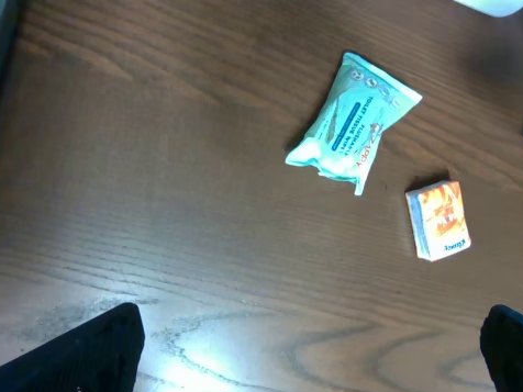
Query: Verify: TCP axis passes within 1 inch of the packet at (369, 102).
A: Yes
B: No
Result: B: No
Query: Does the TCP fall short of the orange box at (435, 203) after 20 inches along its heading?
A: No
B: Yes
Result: A: No
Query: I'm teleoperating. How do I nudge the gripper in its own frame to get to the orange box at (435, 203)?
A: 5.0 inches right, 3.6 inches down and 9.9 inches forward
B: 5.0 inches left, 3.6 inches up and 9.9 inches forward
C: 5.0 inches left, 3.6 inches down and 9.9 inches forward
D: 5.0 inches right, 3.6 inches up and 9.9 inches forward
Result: A: 5.0 inches right, 3.6 inches down and 9.9 inches forward
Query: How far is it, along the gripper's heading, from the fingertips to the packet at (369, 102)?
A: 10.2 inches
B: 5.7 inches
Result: A: 10.2 inches
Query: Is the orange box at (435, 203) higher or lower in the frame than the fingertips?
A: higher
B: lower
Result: A: higher
